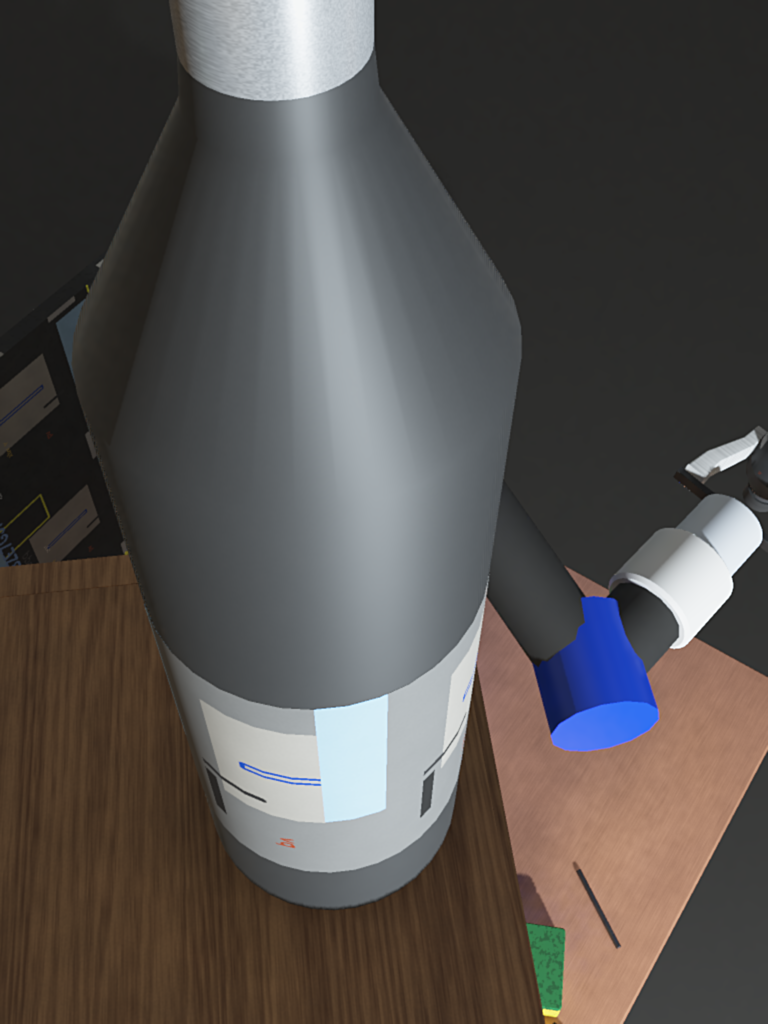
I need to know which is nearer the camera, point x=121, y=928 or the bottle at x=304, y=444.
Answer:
The bottle at x=304, y=444.
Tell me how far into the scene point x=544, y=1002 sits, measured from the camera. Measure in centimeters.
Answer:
92.6 cm.
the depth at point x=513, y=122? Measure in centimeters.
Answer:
301.7 cm.
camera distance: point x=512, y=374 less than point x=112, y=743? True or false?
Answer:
True.
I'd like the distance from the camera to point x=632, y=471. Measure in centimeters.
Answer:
234.9 cm.
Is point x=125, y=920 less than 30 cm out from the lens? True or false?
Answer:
False.
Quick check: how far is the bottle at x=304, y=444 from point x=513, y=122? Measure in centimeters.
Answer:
301.9 cm.
